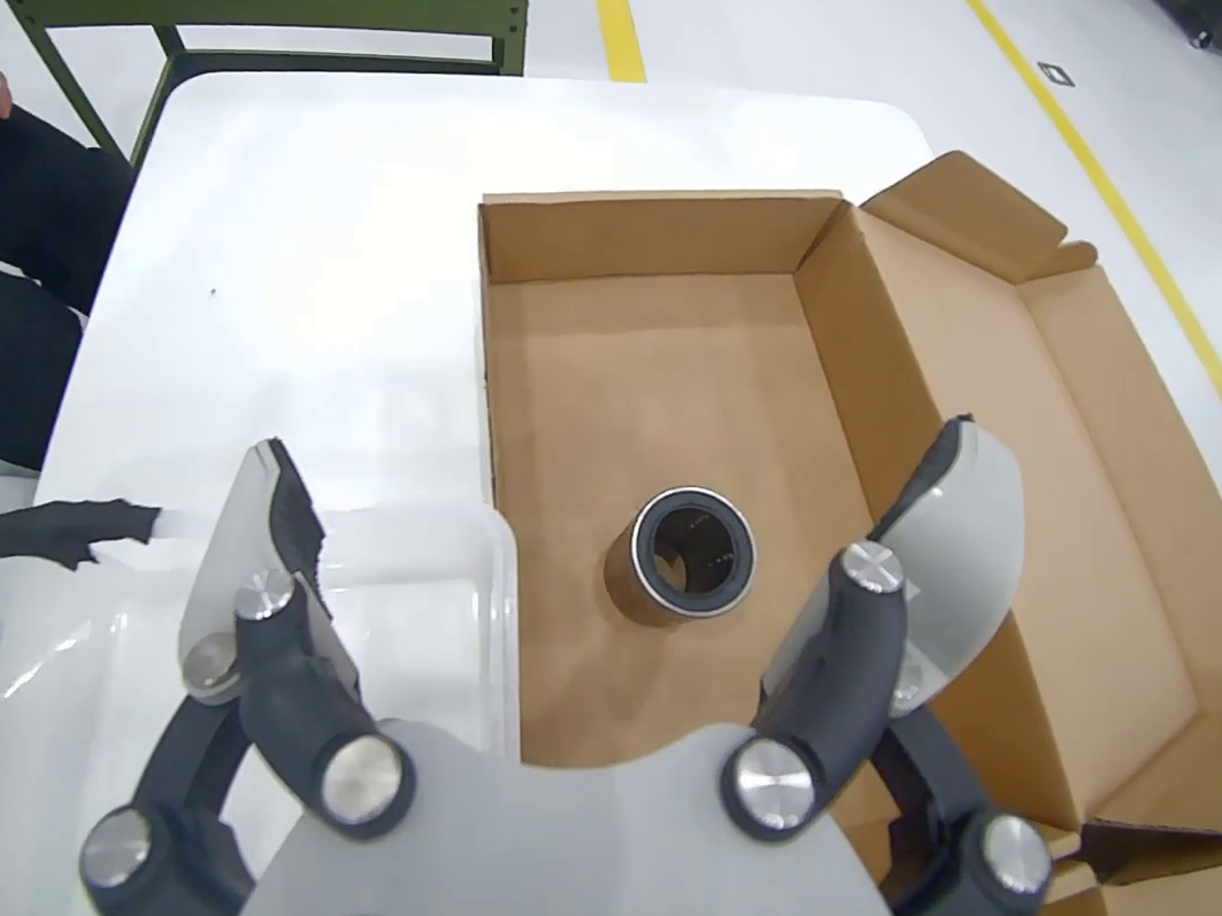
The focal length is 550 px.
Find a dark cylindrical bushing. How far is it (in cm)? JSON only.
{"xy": [690, 529], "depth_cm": 23.8}
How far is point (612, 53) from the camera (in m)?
1.375
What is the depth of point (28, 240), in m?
0.460
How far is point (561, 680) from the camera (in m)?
0.249
